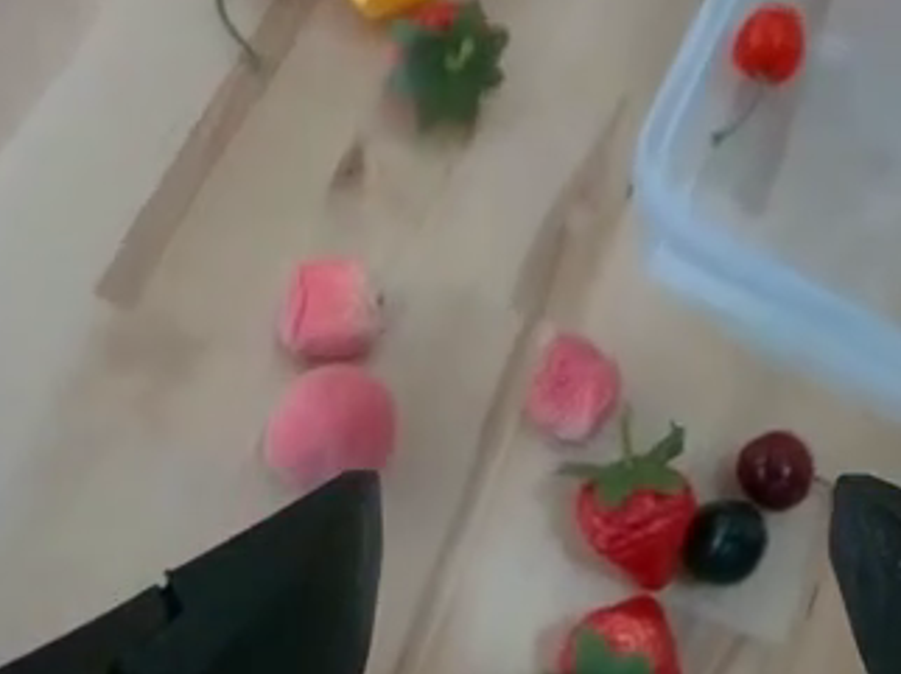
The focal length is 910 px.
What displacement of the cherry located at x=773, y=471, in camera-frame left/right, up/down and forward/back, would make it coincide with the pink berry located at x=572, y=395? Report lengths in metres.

0.057 metres left, 0.022 metres up and 0.003 metres back

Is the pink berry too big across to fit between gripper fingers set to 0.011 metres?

yes

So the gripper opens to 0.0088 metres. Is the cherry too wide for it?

yes

